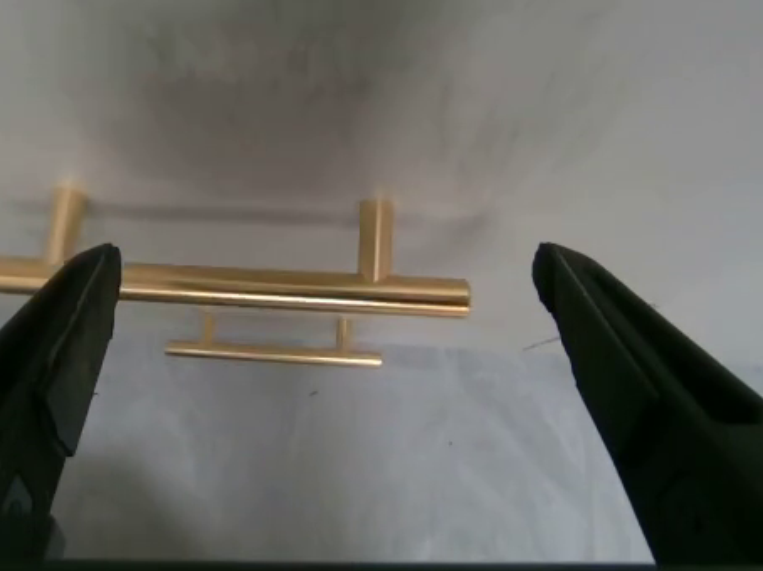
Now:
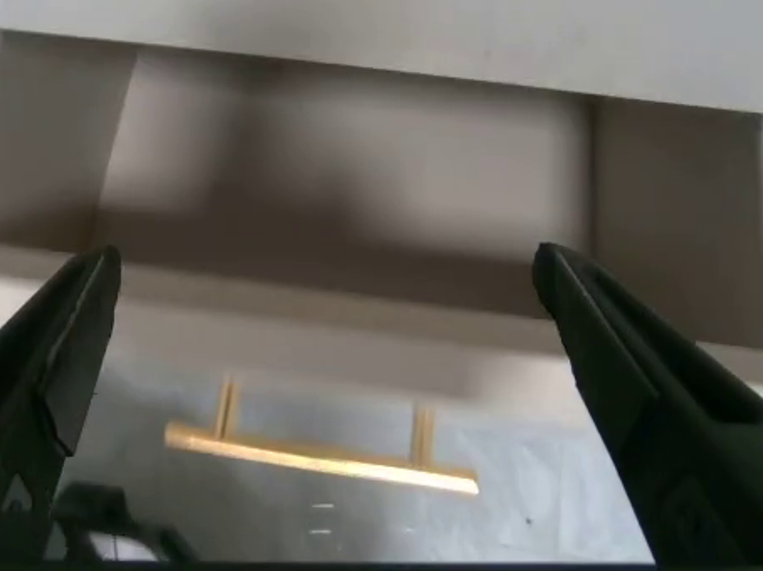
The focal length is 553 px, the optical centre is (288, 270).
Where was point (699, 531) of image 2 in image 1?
on the gripper
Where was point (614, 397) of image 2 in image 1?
on the gripper
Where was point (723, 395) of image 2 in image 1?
on the gripper
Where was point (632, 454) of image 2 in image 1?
on the gripper
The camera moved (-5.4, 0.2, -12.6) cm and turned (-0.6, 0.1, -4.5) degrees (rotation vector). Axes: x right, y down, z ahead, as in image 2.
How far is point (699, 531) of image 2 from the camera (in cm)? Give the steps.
In image 1: it moves with the camera, so can't triangulate
Depth ~ 7.6 cm
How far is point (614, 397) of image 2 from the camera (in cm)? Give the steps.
In image 1: it moves with the camera, so can't triangulate
Depth ~ 9.7 cm
